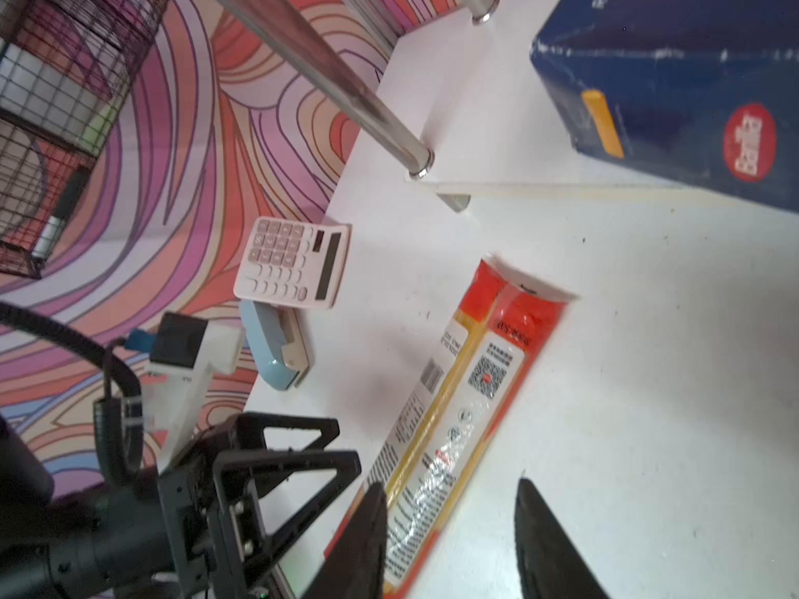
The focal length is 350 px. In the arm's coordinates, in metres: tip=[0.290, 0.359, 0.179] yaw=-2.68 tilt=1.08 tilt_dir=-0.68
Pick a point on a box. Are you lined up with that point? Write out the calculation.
Box: pixel (781, 100)
Spot straight below the gripper: (607, 491)
Offset right in the image ≈ 0.108 m
Offset up in the image ≈ 0.105 m
Image right, in the arm's axes = (cos(yaw), sin(yaw)) = (cos(-2.68), sin(-2.68)) = (-0.895, -0.445)
Image up, in the arm's axes = (-sin(yaw), cos(yaw)) = (0.445, -0.895)
Move = offset right × image right + offset up × image up = 0.108 × (-0.895, -0.445) + 0.105 × (0.445, -0.895) = (-0.050, -0.142) m
New position = tip + move = (0.290, 0.359) + (-0.050, -0.142) = (0.240, 0.217) m
Distance to move = √((-0.050)² + (-0.142)²) = 0.151 m
Lined up (within 0.02 m)? 0.151 ≥ 0.02, so no
